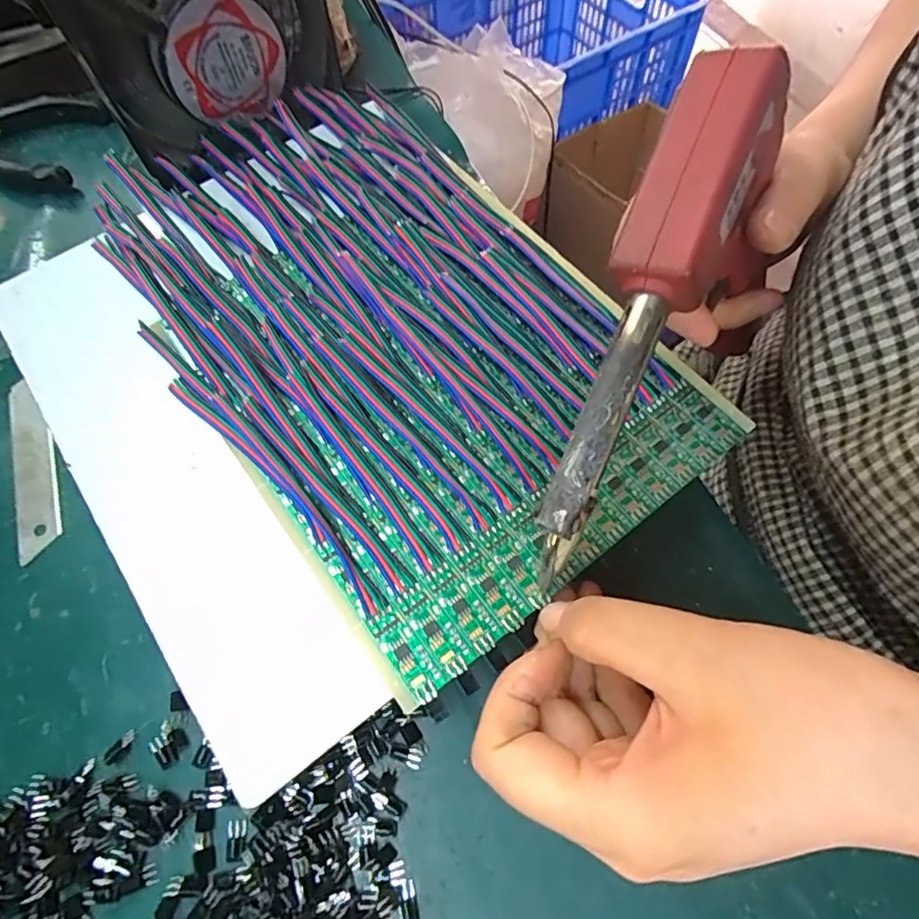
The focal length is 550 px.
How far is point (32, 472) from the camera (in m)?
0.248
